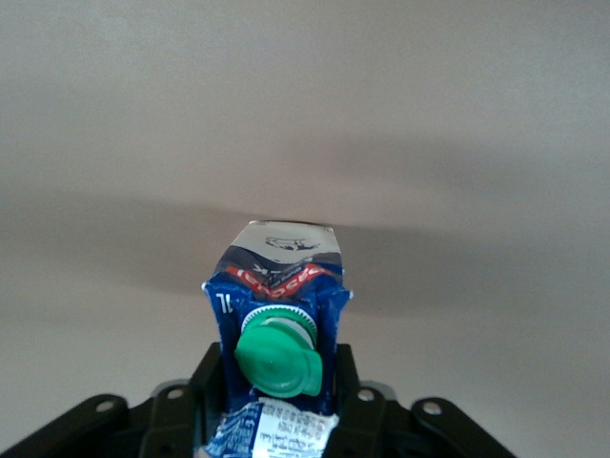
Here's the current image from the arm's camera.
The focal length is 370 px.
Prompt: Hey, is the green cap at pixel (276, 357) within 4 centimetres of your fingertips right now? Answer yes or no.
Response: Yes

